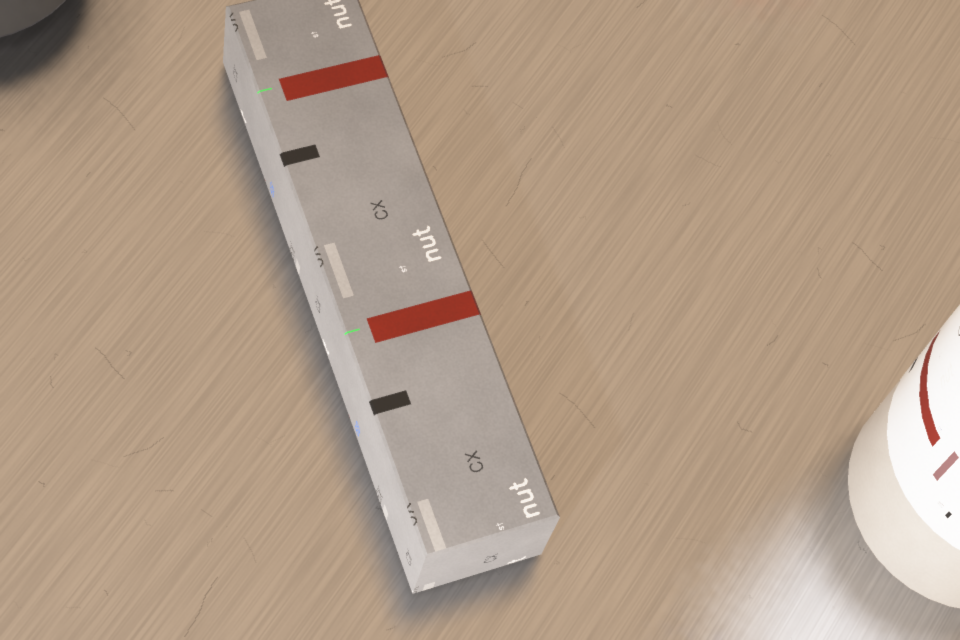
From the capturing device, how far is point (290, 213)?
2.147ft

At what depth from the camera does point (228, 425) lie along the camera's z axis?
64.4 centimetres

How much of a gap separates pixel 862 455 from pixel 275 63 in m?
0.217

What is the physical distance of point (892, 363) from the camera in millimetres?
684

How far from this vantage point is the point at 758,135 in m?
0.713

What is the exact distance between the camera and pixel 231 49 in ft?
2.218

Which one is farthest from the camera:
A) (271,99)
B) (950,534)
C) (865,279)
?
(865,279)

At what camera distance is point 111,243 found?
0.664 m

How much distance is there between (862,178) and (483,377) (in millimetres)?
167

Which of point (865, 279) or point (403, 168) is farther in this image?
point (865, 279)

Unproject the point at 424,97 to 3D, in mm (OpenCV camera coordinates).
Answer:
(-18, -73, 702)

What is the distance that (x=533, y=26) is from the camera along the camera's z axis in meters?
0.719

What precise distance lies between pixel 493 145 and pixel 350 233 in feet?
0.263

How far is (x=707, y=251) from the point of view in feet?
2.271

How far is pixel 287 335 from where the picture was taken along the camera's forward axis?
25.95 inches

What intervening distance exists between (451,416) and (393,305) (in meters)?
0.039

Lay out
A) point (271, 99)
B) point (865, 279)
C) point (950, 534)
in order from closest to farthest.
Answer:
point (950, 534) < point (271, 99) < point (865, 279)

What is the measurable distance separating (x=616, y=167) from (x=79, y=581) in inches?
8.68

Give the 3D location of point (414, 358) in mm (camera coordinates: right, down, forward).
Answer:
(-19, 11, 624)

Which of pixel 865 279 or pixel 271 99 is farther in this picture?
pixel 865 279

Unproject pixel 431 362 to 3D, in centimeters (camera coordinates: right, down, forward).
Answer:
(-1.4, 1.2, 62.4)

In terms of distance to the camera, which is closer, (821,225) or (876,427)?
(876,427)

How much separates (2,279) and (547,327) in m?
0.169
